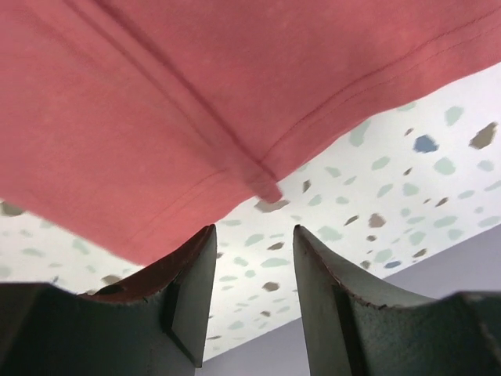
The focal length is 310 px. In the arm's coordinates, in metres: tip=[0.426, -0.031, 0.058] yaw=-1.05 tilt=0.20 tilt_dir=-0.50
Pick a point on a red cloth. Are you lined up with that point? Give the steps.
Red cloth: at (152, 113)
Where the gripper would land: (241, 170)
Offset right in the image ≈ -0.042 m
Offset up in the image ≈ 0.041 m
Image right, in the arm's axes = (cos(yaw), sin(yaw)) = (cos(-1.05), sin(-1.05)) = (0.498, -0.867)
Image up, in the arm's axes = (-sin(yaw), cos(yaw)) = (0.867, 0.498)
Move = offset right · image right + offset up · image up = -0.042 · (0.498, -0.867) + 0.041 · (0.867, 0.498) = (0.015, 0.057) m
Target = tip + move = (0.426, -0.031) + (0.015, 0.057) = (0.441, 0.026) m
Distance to move = √(0.015² + 0.057²) = 0.059 m
Lined up (within 0.02 m)? 0.059 ≥ 0.02, so no
